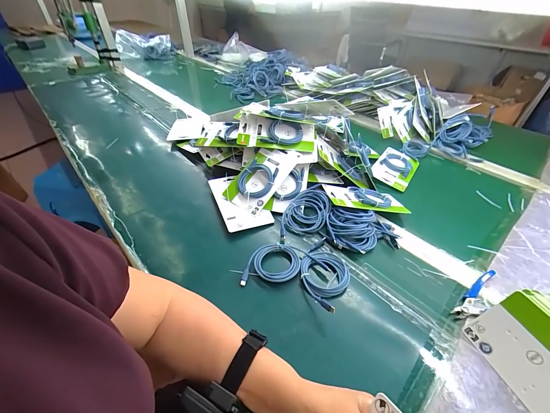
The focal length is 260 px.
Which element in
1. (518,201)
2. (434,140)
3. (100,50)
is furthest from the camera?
(100,50)

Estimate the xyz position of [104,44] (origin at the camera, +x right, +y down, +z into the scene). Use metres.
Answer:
(-0.880, -0.833, 1.326)

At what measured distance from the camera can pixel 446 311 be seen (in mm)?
410

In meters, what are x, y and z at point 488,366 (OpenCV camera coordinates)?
(0.290, 0.217, 0.350)

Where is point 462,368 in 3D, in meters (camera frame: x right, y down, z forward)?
(0.252, 0.218, 0.347)

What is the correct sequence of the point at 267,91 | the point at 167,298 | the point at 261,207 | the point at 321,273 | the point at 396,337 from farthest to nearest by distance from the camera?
1. the point at 267,91
2. the point at 261,207
3. the point at 321,273
4. the point at 396,337
5. the point at 167,298

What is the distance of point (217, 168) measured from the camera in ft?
2.206

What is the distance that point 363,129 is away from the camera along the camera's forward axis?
932 millimetres

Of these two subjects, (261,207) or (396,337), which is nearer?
(396,337)

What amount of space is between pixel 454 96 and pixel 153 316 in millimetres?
1323

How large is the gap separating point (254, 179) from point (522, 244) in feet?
1.885

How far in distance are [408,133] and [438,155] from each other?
0.118 m

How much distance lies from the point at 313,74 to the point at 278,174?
72.4 cm

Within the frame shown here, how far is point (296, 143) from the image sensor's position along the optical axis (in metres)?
0.604

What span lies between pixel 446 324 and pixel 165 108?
107.3 cm

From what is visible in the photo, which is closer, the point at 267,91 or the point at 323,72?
the point at 323,72

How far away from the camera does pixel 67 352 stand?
16.9 cm

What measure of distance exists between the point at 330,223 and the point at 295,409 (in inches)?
12.64

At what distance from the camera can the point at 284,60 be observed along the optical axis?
1.375 meters

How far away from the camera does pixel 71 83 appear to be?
133.5 cm

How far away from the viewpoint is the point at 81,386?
16.9cm

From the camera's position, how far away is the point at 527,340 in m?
0.322

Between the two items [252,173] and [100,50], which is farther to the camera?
[100,50]
